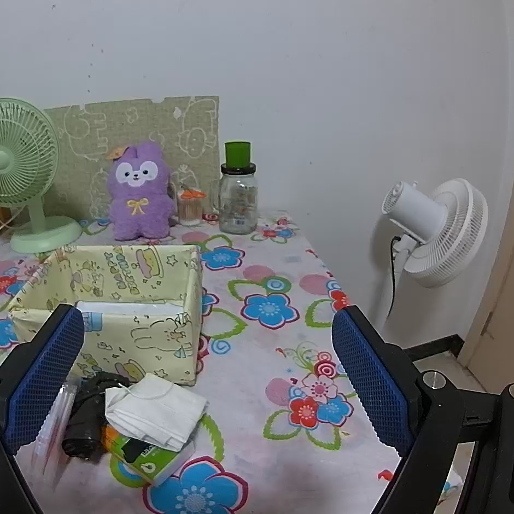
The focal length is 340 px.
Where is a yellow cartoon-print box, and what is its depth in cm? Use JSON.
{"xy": [144, 321], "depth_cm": 29.2}
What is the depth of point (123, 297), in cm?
44.9
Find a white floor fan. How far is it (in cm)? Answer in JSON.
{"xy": [445, 223], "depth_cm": 65.0}
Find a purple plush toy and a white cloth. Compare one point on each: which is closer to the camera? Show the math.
Purple plush toy: pixel (141, 205), depth ≈ 67.4 cm
White cloth: pixel (159, 413), depth ≈ 24.2 cm
Depths: 24.2 < 67.4
Closer: white cloth
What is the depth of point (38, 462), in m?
0.216
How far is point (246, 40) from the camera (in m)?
0.693
